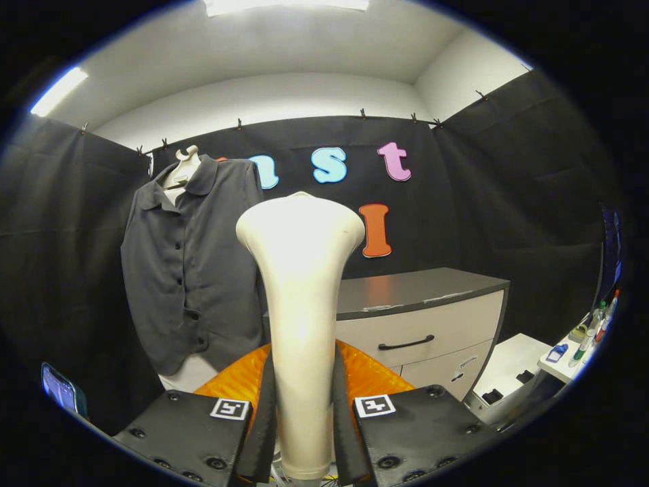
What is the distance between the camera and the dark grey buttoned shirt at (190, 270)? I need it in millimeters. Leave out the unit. 468
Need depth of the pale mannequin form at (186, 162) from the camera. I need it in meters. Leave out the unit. 0.531
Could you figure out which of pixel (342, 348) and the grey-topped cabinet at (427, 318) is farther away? grey-topped cabinet at (427, 318)
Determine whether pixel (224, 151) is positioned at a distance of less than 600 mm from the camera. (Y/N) N
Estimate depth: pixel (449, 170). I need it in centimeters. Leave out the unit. 121.0
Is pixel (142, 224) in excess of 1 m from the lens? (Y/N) N
